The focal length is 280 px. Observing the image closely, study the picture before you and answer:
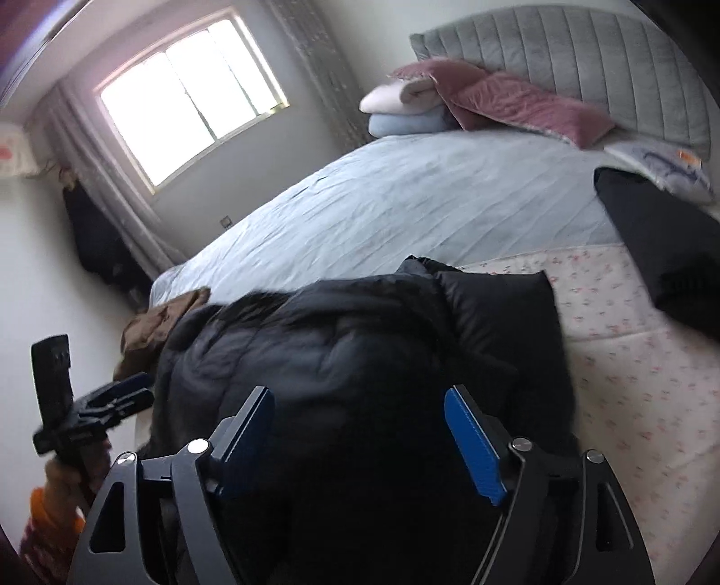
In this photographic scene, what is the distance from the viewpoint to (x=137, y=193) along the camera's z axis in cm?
143.7

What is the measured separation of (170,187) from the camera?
1623mm

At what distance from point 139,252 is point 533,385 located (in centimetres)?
225.8

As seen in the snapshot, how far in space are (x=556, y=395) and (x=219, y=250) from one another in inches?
46.57

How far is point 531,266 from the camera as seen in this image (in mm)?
384

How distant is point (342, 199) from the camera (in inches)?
33.75

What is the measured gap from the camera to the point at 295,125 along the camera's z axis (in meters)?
1.890

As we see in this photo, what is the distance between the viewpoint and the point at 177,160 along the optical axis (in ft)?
5.245

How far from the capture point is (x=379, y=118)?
4.215 ft

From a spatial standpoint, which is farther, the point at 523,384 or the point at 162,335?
the point at 162,335

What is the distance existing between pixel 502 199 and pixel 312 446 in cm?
63.1

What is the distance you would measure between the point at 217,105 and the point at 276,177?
2.882 ft

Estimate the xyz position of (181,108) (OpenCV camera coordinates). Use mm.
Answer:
(-1430, -1630, 1377)

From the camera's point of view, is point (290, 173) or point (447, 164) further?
point (290, 173)

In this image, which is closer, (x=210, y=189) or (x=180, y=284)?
(x=180, y=284)

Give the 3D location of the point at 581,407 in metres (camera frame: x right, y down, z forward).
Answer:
(0.246, 0.106, 0.222)

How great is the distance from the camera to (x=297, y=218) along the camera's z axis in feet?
2.939
